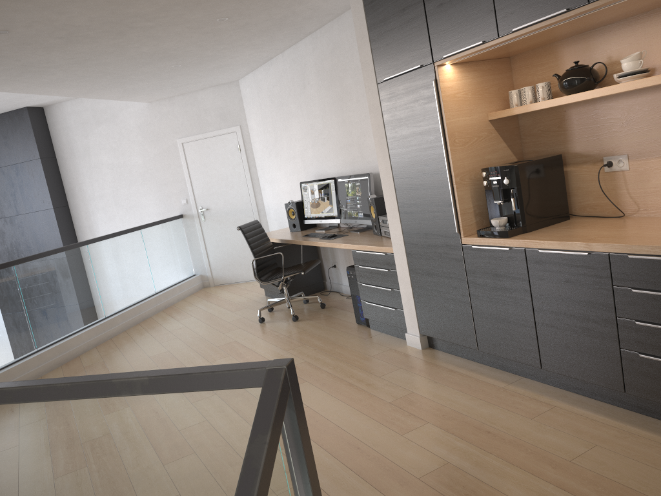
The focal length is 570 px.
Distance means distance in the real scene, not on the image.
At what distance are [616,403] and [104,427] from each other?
243 centimetres

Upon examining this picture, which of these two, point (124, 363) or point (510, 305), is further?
point (124, 363)

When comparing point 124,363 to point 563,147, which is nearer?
point 563,147

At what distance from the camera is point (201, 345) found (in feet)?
17.5

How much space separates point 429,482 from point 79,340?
4501 millimetres

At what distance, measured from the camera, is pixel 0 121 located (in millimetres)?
8318

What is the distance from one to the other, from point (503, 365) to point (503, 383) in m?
0.19

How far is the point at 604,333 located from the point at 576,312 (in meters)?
0.17

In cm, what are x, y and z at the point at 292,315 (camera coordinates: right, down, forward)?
(-37, 65, 555)

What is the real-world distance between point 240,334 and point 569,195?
327cm

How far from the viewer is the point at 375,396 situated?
3509mm

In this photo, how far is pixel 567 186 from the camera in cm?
345

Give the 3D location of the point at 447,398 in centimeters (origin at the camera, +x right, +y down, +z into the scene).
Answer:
(67, 87, 329)

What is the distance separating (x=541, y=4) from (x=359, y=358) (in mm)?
2606

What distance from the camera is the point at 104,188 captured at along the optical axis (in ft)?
27.7

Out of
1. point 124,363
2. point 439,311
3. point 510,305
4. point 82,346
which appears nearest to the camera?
point 510,305

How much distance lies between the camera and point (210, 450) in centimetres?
149

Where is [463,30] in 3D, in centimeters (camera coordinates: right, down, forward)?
(72, -117, 308)

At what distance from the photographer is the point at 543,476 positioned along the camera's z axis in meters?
2.41

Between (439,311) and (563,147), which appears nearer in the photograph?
(563,147)

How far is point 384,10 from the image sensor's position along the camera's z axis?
11.9 ft

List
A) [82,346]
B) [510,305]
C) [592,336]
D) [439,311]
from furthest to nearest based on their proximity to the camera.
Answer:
[82,346] → [439,311] → [510,305] → [592,336]

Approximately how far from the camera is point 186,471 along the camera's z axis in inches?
60.2
